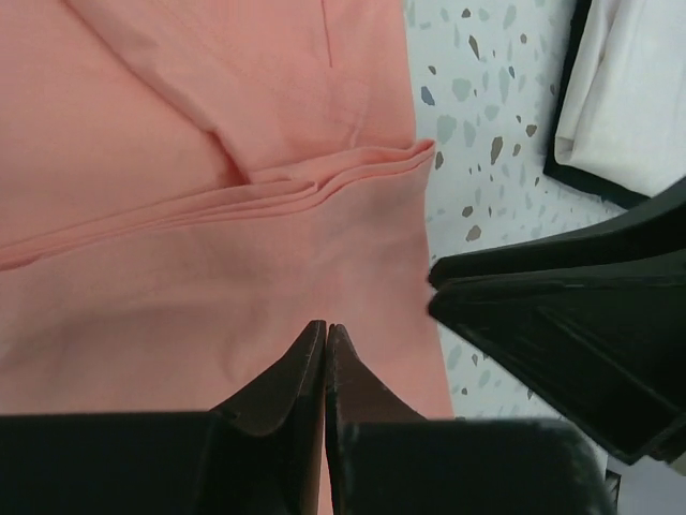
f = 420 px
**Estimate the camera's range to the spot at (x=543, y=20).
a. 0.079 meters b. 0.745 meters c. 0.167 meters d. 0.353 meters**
d

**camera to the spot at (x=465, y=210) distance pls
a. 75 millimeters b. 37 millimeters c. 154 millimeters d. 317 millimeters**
d

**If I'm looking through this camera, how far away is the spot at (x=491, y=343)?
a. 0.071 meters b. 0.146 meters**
b

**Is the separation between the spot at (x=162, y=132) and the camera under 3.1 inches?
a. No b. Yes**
a

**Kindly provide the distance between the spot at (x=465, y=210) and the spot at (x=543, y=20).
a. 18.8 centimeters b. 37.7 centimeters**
a

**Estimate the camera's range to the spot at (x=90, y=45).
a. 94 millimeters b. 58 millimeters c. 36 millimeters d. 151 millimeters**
d

